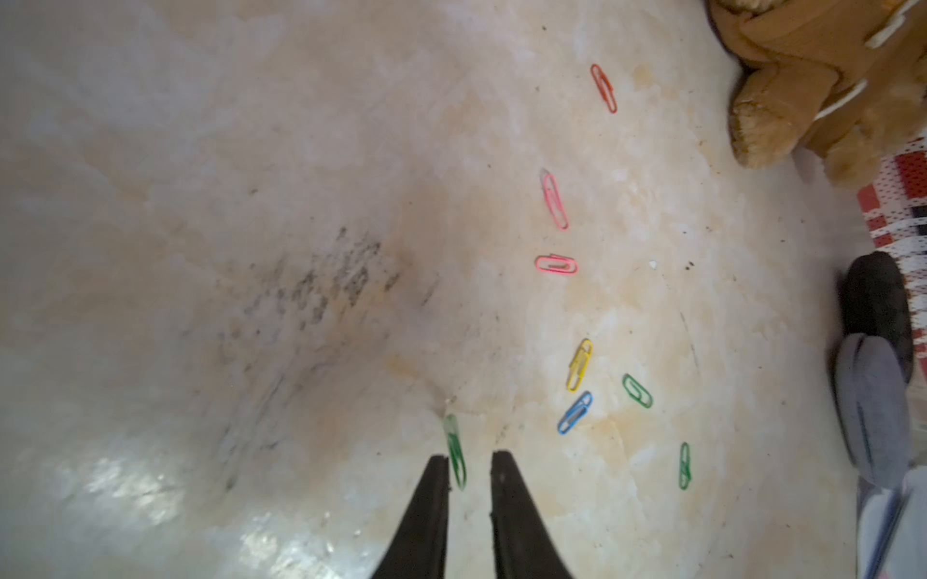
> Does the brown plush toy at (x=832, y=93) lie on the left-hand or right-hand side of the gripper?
Right
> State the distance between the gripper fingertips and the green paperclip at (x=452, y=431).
4.8 centimetres
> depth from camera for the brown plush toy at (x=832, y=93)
23.4 centimetres
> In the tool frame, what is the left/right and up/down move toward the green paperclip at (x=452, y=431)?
Left by 0.7 centimetres; down by 2.9 centimetres
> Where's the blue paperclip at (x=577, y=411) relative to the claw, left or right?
Right
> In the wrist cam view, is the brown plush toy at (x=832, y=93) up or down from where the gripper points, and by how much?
Up by 9.9 centimetres
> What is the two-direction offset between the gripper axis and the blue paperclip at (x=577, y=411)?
Right by 5.8 centimetres; down by 4.6 centimetres
